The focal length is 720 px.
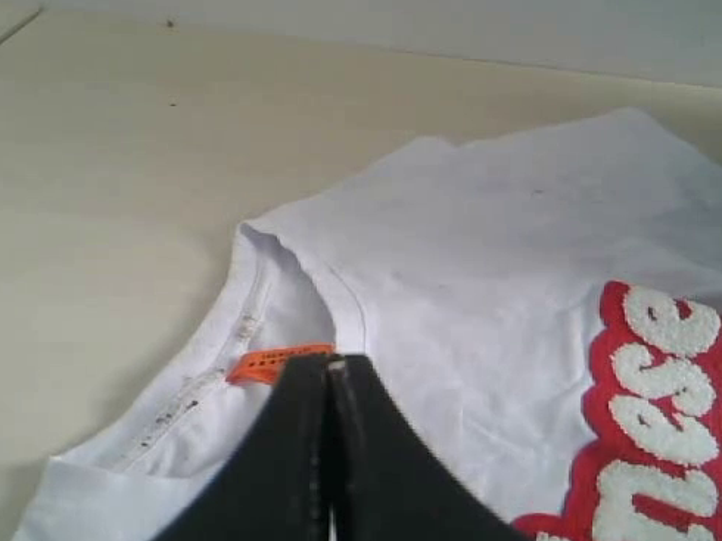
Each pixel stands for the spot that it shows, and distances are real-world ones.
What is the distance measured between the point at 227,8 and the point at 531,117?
0.969 ft

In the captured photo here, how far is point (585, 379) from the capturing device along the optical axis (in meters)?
0.361

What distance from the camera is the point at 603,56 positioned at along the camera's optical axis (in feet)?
2.150

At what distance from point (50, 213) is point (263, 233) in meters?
0.131

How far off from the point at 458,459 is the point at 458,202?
0.664 ft

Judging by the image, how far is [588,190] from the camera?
1.651 feet

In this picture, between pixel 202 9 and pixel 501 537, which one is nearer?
pixel 501 537

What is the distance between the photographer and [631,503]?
0.309 m

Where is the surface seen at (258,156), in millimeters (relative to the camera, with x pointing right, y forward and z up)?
(-72, 502, 80)

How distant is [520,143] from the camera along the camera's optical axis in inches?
21.50

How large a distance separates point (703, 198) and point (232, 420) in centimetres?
36.4

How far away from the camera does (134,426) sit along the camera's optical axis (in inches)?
12.39

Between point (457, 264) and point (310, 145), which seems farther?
point (310, 145)

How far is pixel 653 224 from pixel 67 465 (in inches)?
14.63

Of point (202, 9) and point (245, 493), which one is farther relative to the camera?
point (202, 9)

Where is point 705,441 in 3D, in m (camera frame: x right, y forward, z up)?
(0.151, 0.339, -0.074)

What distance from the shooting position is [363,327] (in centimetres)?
37.2

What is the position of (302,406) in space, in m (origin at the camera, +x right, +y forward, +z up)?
(-0.008, 0.098, -0.018)

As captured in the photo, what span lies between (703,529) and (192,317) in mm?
243

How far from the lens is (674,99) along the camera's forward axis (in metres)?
0.635

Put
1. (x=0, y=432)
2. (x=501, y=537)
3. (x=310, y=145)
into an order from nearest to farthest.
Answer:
(x=501, y=537) → (x=0, y=432) → (x=310, y=145)

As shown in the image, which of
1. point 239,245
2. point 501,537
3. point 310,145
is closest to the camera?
point 501,537

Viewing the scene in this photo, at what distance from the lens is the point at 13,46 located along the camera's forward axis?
2.006 feet
